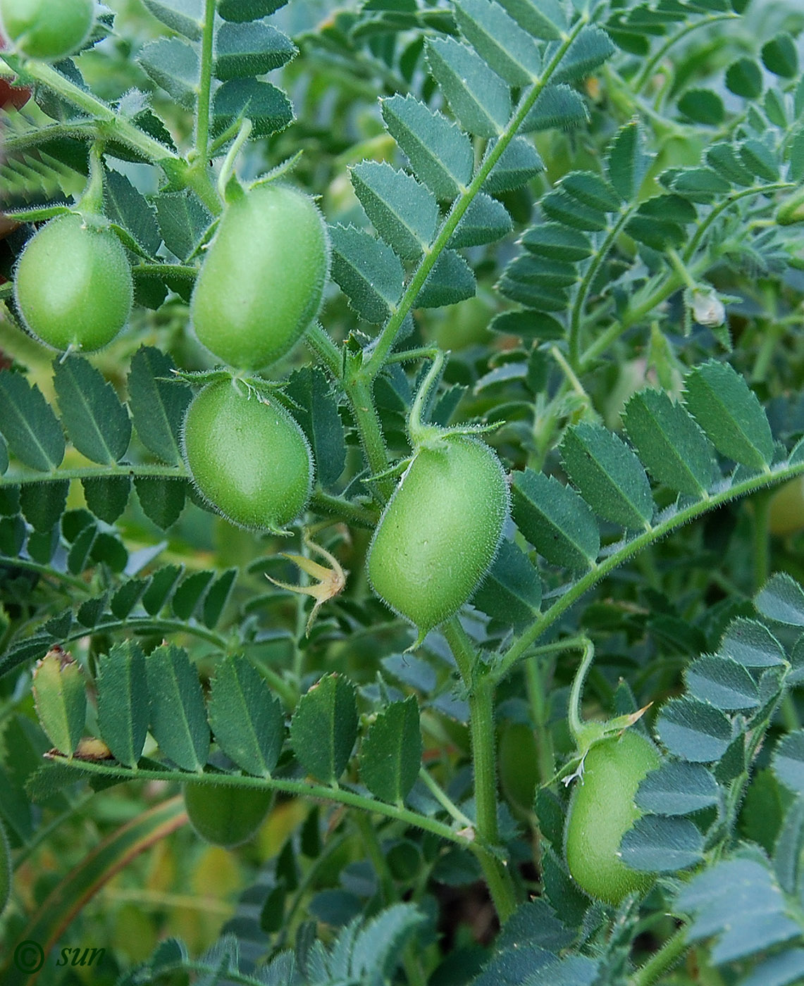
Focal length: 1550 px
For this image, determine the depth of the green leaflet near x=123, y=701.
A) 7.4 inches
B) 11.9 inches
A) 7.4 inches

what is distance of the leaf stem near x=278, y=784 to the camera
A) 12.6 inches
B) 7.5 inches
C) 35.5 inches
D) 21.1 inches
B) 7.5 inches

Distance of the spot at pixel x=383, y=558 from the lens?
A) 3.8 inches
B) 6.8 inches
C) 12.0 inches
B) 6.8 inches

